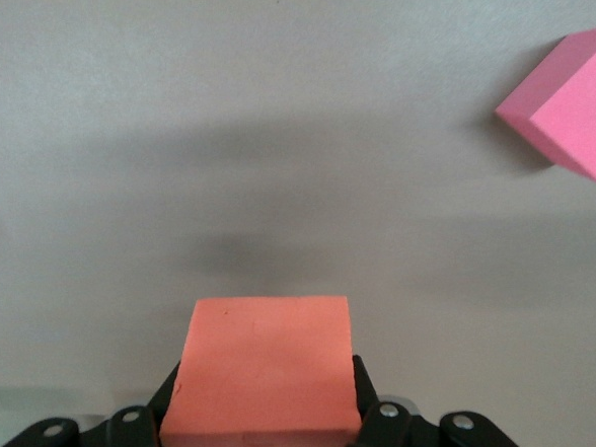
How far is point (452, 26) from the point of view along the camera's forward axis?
0.254m

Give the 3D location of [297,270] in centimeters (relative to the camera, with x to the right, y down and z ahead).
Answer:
(0.0, 3.9, 33.1)

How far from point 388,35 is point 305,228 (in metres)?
0.151

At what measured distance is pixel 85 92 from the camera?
0.306 metres

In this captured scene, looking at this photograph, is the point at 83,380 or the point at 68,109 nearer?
the point at 68,109

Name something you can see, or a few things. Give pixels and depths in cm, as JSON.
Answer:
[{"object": "red block", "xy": [574, 104], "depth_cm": 20.5}, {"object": "orange block", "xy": [264, 372], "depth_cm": 13.3}]

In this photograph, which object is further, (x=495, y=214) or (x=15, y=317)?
(x=15, y=317)

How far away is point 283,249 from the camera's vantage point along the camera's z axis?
1.069 feet

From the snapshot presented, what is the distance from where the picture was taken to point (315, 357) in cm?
13.9

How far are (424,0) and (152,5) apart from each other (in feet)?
0.611

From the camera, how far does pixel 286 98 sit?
0.933 feet

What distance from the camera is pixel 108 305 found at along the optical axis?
37.5 cm

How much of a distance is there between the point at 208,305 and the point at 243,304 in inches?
0.59

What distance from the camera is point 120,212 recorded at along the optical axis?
338 millimetres

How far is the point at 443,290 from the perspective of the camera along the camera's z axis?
1.039 ft

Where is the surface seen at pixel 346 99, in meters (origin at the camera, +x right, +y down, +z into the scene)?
(0.034, -0.088, 0.279)

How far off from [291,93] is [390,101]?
7.1cm

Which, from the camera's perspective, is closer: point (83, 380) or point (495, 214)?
point (495, 214)
